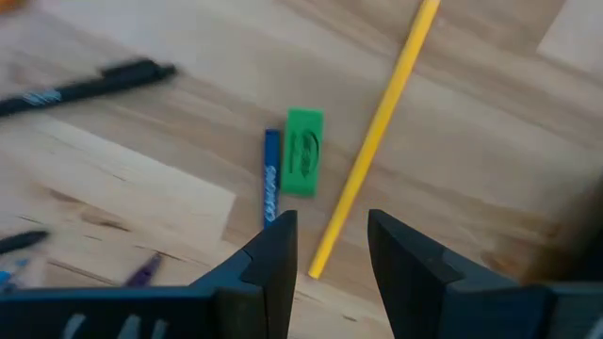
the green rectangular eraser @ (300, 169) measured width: 2.0 centimetres
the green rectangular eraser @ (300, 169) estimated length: 4.7 centimetres
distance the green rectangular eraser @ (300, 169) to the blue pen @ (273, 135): 2.4 centimetres
